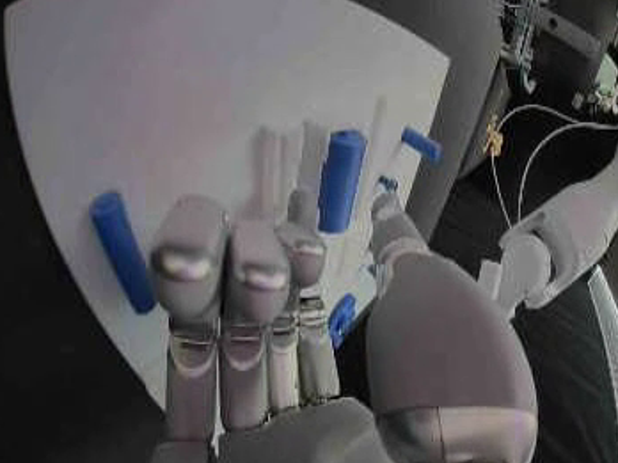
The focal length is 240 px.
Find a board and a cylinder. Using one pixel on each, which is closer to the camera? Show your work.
Board: at (151, 68), depth ~ 6.3 cm
Cylinder: at (343, 180), depth ~ 15.1 cm
Comparison: 6.3 < 15.1
Closer: board
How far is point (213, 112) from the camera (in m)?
0.093
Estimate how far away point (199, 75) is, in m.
0.079
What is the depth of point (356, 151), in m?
0.142
